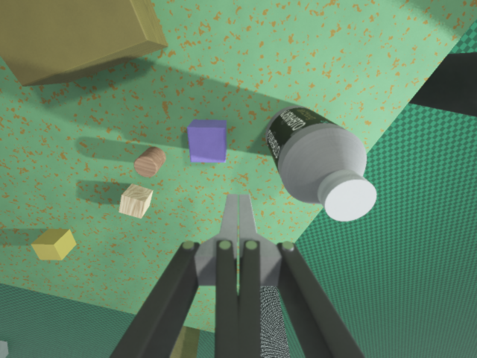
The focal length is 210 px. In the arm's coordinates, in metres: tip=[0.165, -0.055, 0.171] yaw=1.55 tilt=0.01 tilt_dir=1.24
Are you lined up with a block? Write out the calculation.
Block: at (207, 141)
Going straight down, the gripper lands at: (237, 138)
Error right in the picture ~ -0.032 m
Error up in the picture ~ 0.009 m
Picture right, in the arm's axes = (cos(yaw), sin(yaw)) = (cos(1.55), sin(1.55)) = (0.021, 1.000)
Picture up, in the arm's axes = (-sin(yaw), cos(yaw)) = (-1.000, 0.021)
Move = error right * picture right + error up * picture up = -0.032 * (0.021, 1.000) + 0.009 * (-1.000, 0.021) = (-0.010, -0.032) m
Goal = tip + move = (0.165, -0.055) + (-0.010, -0.032) = (0.155, -0.087) m
Distance to move = sqrt((-0.010)**2 + (-0.032)**2) = 0.034 m
Lined up (within 0.02 m)? 0.034 >= 0.02, so no
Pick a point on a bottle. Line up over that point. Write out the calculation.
Bottle: at (320, 162)
Going straight down, the gripper lands at: (237, 138)
Error right in the picture ~ 0.055 m
Error up in the picture ~ 0.021 m (measured in the arm's xy plane; from this camera angle, the point appears below the landing spot)
Picture right, in the arm's axes = (cos(yaw), sin(yaw)) = (cos(1.55), sin(1.55)) = (0.021, 1.000)
Picture up, in the arm's axes = (-sin(yaw), cos(yaw)) = (-1.000, 0.021)
Move = error right * picture right + error up * picture up = 0.055 * (0.021, 1.000) + 0.021 * (-1.000, 0.021) = (-0.020, 0.055) m
Goal = tip + move = (0.165, -0.055) + (-0.020, 0.055) = (0.145, 0.000) m
Distance to move = sqrt((-0.020)**2 + 0.055**2) = 0.059 m
Lined up before moving (within 0.02 m)? 0.059 >= 0.02, so no
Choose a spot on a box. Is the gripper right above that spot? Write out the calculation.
Box: at (74, 37)
Going straight down, the gripper lands at: (237, 138)
Error right in the picture ~ -0.125 m
Error up in the picture ~ 0.096 m
Picture right, in the arm's axes = (cos(yaw), sin(yaw)) = (cos(1.55), sin(1.55)) = (0.021, 1.000)
Picture up, in the arm's axes = (-sin(yaw), cos(yaw)) = (-1.000, 0.021)
Move = error right * picture right + error up * picture up = -0.125 * (0.021, 1.000) + 0.096 * (-1.000, 0.021) = (-0.099, -0.123) m
Goal = tip + move = (0.165, -0.055) + (-0.099, -0.123) = (0.066, -0.178) m
Distance to move = sqrt((-0.099)**2 + (-0.123)**2) = 0.158 m
Lined up (within 0.02 m)? 0.158 >= 0.02, so no
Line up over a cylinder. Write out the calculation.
Cylinder: at (150, 162)
Going straight down, the gripper lands at: (237, 138)
Error right in the picture ~ -0.098 m
Error up in the picture ~ -0.016 m
Picture right, in the arm's axes = (cos(yaw), sin(yaw)) = (cos(1.55), sin(1.55)) = (0.021, 1.000)
Picture up, in the arm's axes = (-sin(yaw), cos(yaw)) = (-1.000, 0.021)
Move = error right * picture right + error up * picture up = -0.098 * (0.021, 1.000) + (-0.016) * (-1.000, 0.021) = (0.014, -0.098) m
Goal = tip + move = (0.165, -0.055) + (0.014, -0.098) = (0.179, -0.153) m
Distance to move = sqrt(0.014**2 + (-0.098)**2) = 0.099 m
Lined up before moving (within 0.02 m)? 0.099 >= 0.02, so no
